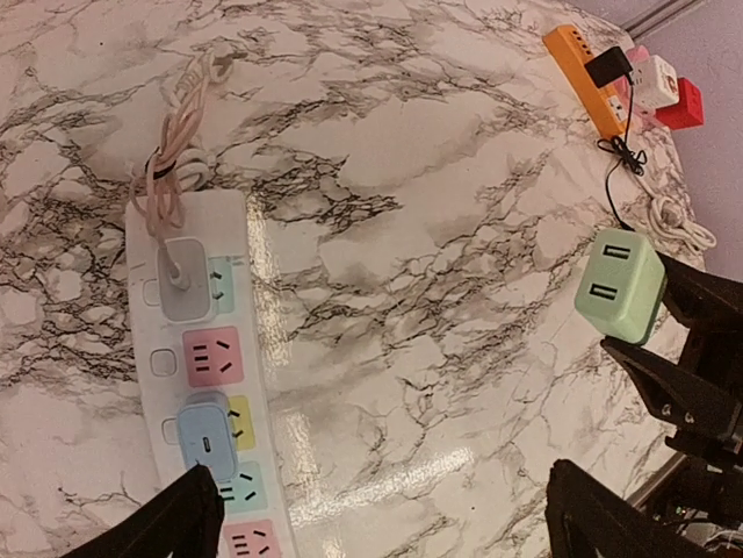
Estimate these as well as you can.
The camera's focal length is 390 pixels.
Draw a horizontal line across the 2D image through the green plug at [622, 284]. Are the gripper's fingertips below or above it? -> below
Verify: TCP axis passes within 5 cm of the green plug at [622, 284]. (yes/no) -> no
